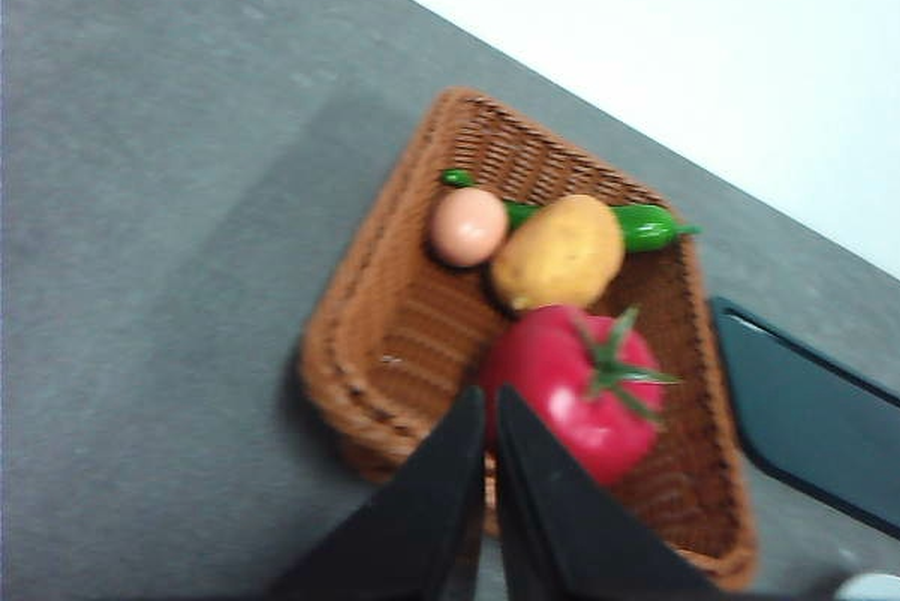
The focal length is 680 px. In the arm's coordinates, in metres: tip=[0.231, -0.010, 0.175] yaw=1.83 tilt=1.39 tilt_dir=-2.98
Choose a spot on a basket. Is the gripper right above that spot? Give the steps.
Basket: pixel (390, 331)
Where the gripper would land: below the picture
Error right in the picture ≈ 0.013 m
Error up in the picture ≈ 0.166 m
Picture right, in the arm's axes = (cos(yaw), sin(yaw)) = (cos(1.83), sin(1.83)) = (-0.256, 0.967)
Picture up, in the arm's axes = (-sin(yaw), cos(yaw)) = (-0.967, -0.256)
Move = error right · picture right + error up · picture up = 0.013 · (-0.256, 0.967) + 0.166 · (-0.967, -0.256) = (-0.164, -0.030) m
Goal = tip + move = (0.231, -0.010) + (-0.164, -0.030) = (0.067, -0.040) m
Distance to move = √((-0.164)² + (-0.030)²) = 0.167 m
Lined up (within 0.02 m)? 0.167 ≥ 0.02, so no
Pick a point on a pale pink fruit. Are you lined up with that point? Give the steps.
Pale pink fruit: pixel (467, 227)
Where the gripper would land: below the picture
Error right in the picture ≈ 0.034 m
Error up in the picture ≈ 0.224 m
Picture right, in the arm's axes = (cos(yaw), sin(yaw)) = (cos(1.83), sin(1.83)) = (-0.256, 0.967)
Picture up, in the arm's axes = (-sin(yaw), cos(yaw)) = (-0.967, -0.256)
Move = error right · picture right + error up · picture up = 0.034 · (-0.256, 0.967) + 0.224 · (-0.967, -0.256) = (-0.225, -0.024) m
Goal = tip + move = (0.231, -0.010) + (-0.225, -0.024) = (0.006, -0.034) m
Distance to move = √((-0.225)² + (-0.024)²) = 0.226 m
Lined up (within 0.02 m)? 0.226 ≥ 0.02, so no
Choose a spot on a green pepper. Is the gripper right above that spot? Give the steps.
Green pepper: pixel (644, 227)
Where the gripper would land: below the picture
Error right in the picture ≈ 0.148 m
Error up in the picture ≈ 0.286 m
Picture right, in the arm's axes = (cos(yaw), sin(yaw)) = (cos(1.83), sin(1.83)) = (-0.256, 0.967)
Picture up, in the arm's axes = (-sin(yaw), cos(yaw)) = (-0.967, -0.256)
Move = error right · picture right + error up · picture up = 0.148 · (-0.256, 0.967) + 0.286 · (-0.967, -0.256) = (-0.314, 0.070) m
Goal = tip + move = (0.231, -0.010) + (-0.314, 0.070) = (-0.083, 0.060) m
Distance to move = √((-0.314)² + 0.070²) = 0.322 m
Lined up (within 0.02 m)? 0.322 ≥ 0.02, so no
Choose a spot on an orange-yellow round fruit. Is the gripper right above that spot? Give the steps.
Orange-yellow round fruit: pixel (559, 252)
Where the gripper would land: below the picture
Error right in the picture ≈ 0.077 m
Error up in the picture ≈ 0.205 m
Picture right, in the arm's axes = (cos(yaw), sin(yaw)) = (cos(1.83), sin(1.83)) = (-0.256, 0.967)
Picture up, in the arm's axes = (-sin(yaw), cos(yaw)) = (-0.967, -0.256)
Move = error right · picture right + error up · picture up = 0.077 · (-0.256, 0.967) + 0.205 · (-0.967, -0.256) = (-0.218, 0.022) m
Goal = tip + move = (0.231, -0.010) + (-0.218, 0.022) = (0.013, 0.012) m
Distance to move = √((-0.218)² + 0.022²) = 0.219 m
Lined up (within 0.02 m)? 0.219 ≥ 0.02, so no
